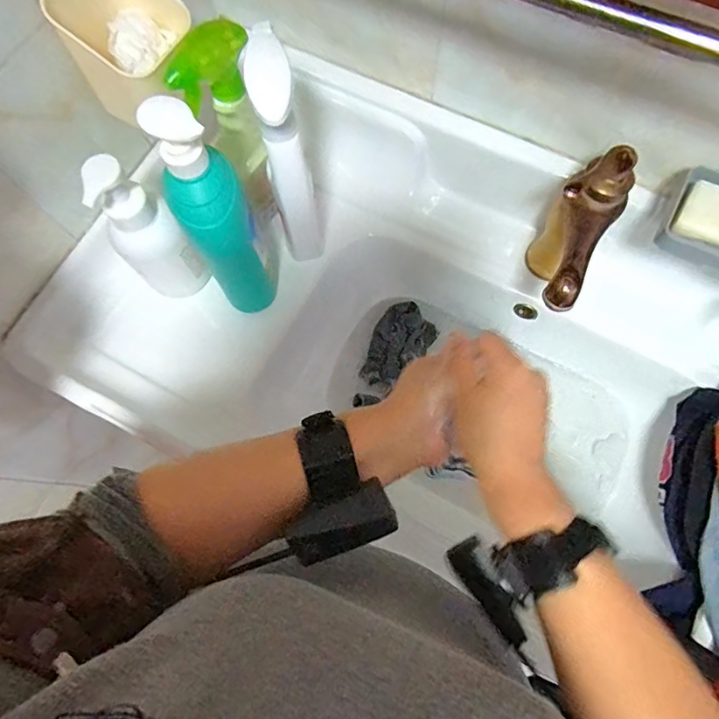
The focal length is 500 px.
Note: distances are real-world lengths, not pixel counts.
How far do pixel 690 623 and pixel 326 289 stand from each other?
1.709 feet

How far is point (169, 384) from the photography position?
2.198ft

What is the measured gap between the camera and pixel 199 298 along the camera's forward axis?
66.5 cm

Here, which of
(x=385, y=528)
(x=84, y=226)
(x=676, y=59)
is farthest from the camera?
(x=84, y=226)

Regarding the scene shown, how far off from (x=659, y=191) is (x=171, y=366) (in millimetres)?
619

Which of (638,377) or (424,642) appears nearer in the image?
(424,642)

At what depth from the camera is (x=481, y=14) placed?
47.4 cm

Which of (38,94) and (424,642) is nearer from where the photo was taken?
(424,642)

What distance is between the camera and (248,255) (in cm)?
53.4

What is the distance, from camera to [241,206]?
0.474 m

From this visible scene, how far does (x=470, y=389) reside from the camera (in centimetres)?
36.5

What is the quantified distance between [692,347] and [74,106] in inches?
29.73

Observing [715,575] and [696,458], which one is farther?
[696,458]

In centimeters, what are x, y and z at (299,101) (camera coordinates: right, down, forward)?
(-7.7, -33.1, 63.4)

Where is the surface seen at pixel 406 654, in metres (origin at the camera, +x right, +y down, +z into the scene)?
(0.021, 0.135, 0.227)

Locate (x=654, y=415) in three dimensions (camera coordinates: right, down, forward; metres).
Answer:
(0.382, 0.073, 0.642)

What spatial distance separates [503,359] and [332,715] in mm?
253

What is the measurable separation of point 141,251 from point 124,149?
0.505 ft

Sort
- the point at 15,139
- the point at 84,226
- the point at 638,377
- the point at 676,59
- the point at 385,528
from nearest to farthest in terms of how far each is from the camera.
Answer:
the point at 385,528, the point at 676,59, the point at 15,139, the point at 84,226, the point at 638,377

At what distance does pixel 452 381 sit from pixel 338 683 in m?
0.219

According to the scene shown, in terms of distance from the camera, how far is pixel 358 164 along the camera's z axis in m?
0.645

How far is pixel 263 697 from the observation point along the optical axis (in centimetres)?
18.7

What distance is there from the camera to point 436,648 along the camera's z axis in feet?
0.789
